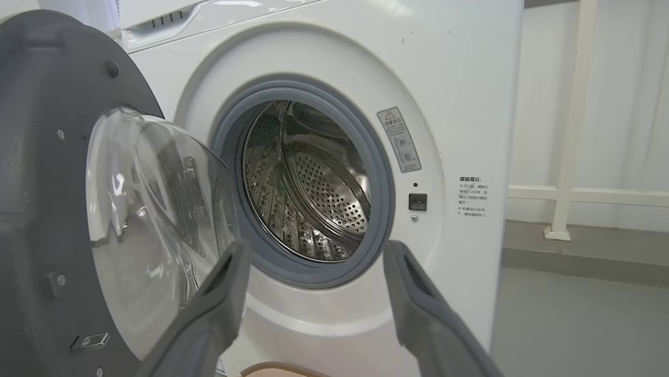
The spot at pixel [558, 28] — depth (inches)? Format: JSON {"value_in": 45.6}
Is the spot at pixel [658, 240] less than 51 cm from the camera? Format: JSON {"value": false}
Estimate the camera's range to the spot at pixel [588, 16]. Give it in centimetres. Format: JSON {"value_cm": 103.8}
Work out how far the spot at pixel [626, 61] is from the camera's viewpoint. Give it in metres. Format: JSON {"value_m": 1.116}
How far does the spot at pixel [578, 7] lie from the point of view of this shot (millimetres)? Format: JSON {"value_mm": 1120}
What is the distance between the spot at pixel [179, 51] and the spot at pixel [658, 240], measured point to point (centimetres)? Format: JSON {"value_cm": 148.8}
